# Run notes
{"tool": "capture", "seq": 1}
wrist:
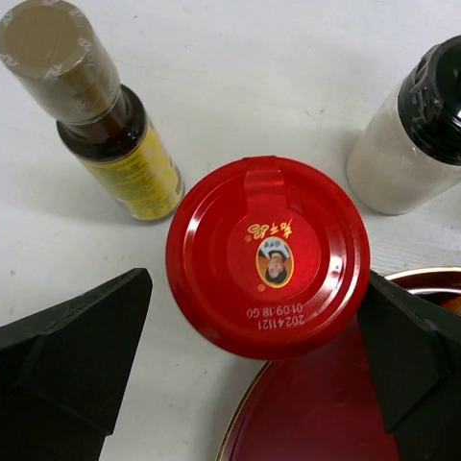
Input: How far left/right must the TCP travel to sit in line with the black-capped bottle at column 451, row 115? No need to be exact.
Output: Right 9 cm.
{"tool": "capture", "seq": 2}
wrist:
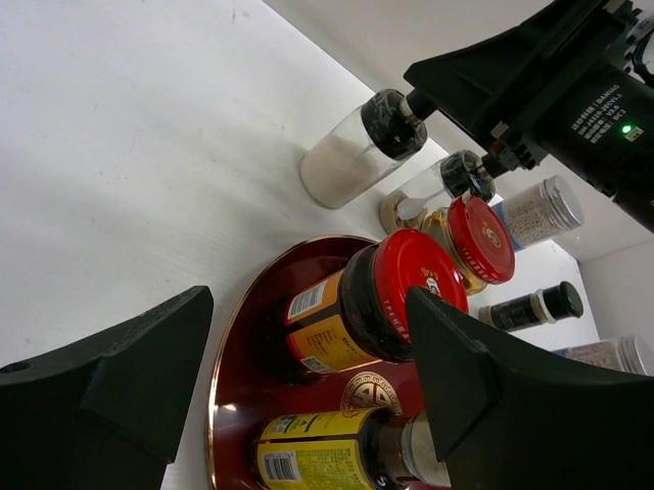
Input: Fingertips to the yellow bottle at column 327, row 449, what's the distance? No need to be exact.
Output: 10 cm.
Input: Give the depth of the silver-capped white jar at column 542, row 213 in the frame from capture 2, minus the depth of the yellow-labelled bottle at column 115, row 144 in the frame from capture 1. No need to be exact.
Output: 25 cm.
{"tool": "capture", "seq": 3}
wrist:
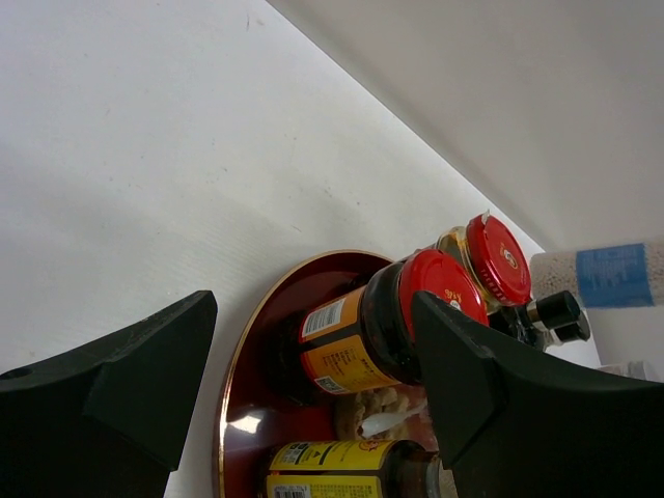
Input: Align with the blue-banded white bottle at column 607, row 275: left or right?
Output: Right.
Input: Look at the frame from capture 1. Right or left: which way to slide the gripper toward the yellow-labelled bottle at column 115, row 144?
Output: Left.
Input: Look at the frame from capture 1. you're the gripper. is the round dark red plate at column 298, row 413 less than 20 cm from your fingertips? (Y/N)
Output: Y.
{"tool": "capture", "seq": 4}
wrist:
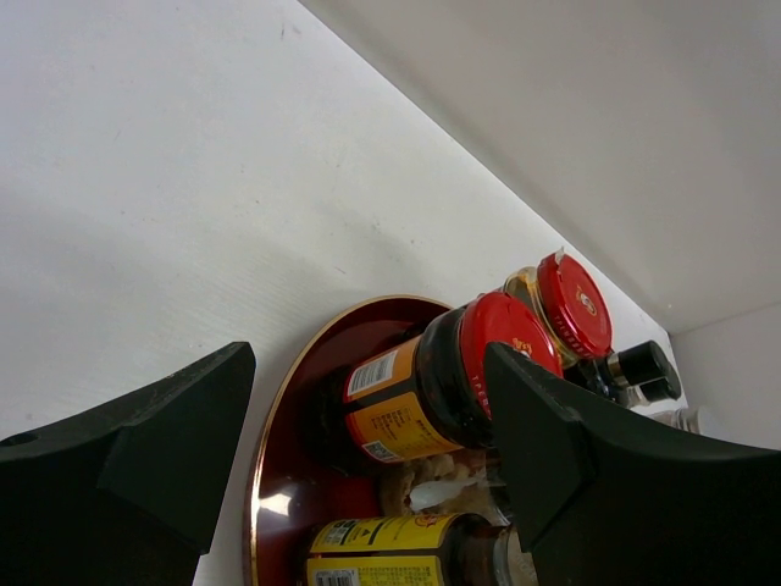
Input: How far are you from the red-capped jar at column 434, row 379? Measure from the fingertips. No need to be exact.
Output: 6 cm.
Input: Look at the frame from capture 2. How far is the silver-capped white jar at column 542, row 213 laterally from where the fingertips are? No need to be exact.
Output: Right 23 cm.
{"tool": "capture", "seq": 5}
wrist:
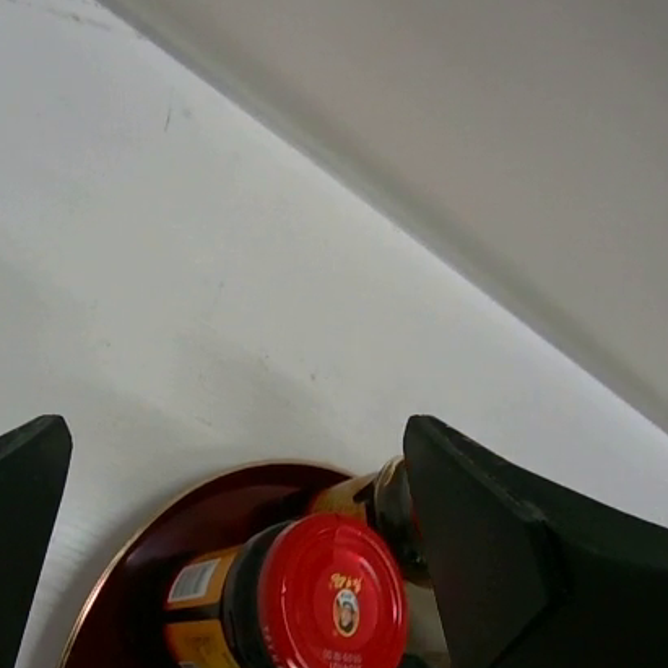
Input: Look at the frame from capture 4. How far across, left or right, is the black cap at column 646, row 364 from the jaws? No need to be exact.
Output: Right 17 cm.
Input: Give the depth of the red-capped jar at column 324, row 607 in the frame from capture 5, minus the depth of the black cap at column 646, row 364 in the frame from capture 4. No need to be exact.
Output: -8 cm.
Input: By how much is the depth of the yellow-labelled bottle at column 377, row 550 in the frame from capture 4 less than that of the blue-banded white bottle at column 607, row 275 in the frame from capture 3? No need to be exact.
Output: 14 cm.
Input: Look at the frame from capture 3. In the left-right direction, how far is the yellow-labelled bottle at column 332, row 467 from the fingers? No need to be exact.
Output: Right 1 cm.
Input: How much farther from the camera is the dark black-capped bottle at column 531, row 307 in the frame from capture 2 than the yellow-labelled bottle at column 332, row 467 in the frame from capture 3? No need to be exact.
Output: 24 cm.
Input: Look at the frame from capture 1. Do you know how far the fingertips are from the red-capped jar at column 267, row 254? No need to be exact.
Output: 3 cm.
